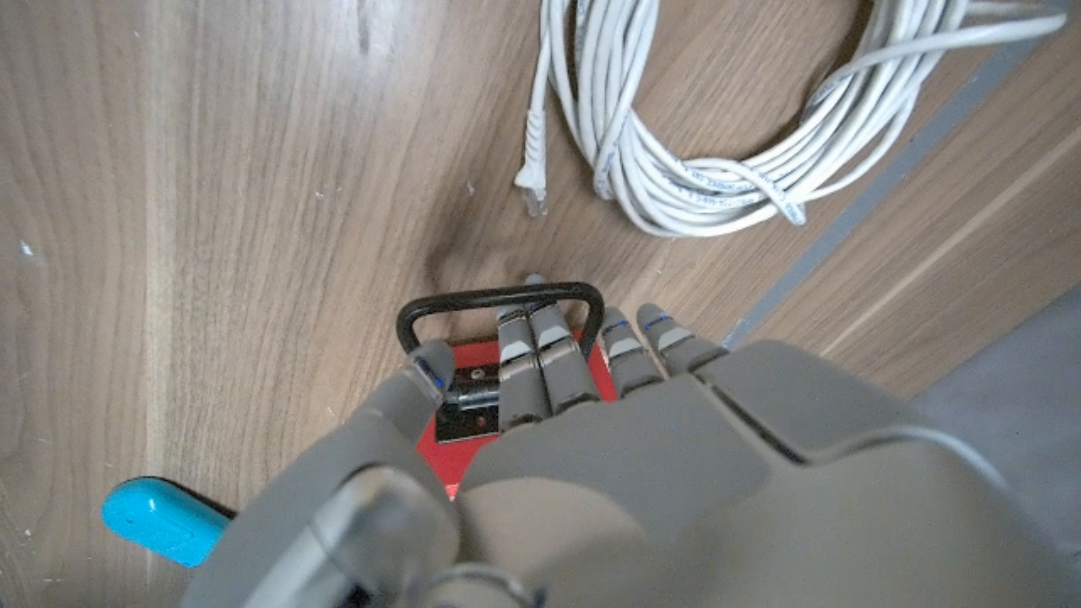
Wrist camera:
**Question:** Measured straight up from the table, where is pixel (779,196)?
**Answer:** approx. 0.039 m

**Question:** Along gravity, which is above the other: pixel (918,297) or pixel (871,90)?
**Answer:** pixel (871,90)

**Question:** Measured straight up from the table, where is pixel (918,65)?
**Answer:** approx. 0.032 m

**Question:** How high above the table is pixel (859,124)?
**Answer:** approx. 0.034 m

